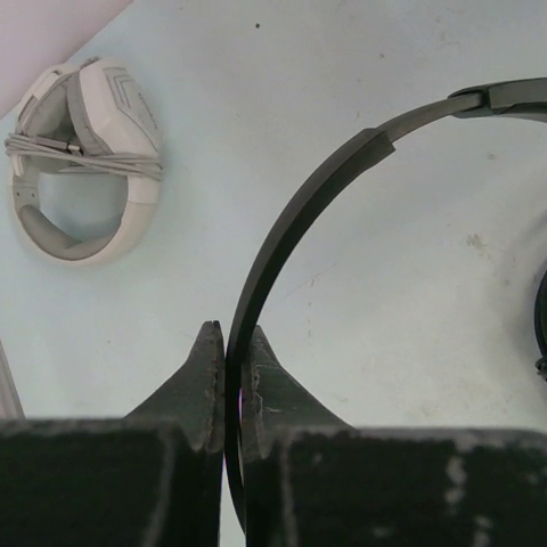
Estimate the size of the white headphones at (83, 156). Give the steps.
Real span ≈ 18.9 cm
Endpoints: (72, 66), (98, 262)
Span in the image = √((98 - 72)² + (262 - 66)²) = 198 px
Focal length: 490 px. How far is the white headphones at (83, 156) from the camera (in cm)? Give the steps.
Distance = focal length · real span / span in the image = 490 · 18.9 / 198 = 46.8 cm
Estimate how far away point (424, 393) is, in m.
0.395
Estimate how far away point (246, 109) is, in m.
0.489
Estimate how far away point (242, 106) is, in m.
0.492
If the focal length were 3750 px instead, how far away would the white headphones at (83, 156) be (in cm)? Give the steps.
Distance = focal length · real span / span in the image = 3750 · 18.9 / 198 = 358.0 cm
